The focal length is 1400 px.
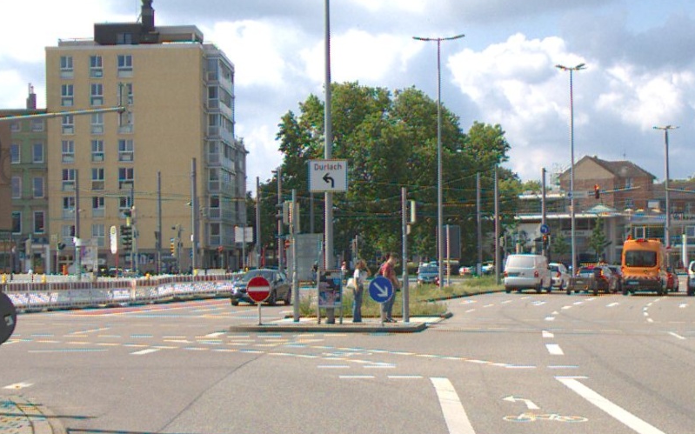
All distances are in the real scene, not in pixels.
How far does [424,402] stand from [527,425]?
8.17 ft

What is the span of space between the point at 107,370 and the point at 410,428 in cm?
769

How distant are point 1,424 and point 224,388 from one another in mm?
5383

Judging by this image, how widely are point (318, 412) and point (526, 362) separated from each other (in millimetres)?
8540

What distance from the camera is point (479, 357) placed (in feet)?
79.5

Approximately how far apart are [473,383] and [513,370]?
2450mm

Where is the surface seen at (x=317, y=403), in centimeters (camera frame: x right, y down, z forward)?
(-34, 205, 1612)

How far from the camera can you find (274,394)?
17.3 m

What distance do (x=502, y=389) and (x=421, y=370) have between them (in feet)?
9.92

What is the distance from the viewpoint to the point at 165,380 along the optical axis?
62.2ft

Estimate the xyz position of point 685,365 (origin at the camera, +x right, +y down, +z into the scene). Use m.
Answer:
(5.45, 2.28, 22.45)

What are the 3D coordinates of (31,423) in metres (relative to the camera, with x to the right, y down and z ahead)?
(-2.87, 1.80, 12.77)

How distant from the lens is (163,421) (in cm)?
1414

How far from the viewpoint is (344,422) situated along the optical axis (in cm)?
1435

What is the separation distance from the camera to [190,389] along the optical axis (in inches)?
696

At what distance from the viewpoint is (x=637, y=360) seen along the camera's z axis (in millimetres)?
23736

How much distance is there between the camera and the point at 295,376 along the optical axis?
1979cm

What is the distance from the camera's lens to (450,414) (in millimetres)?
14948
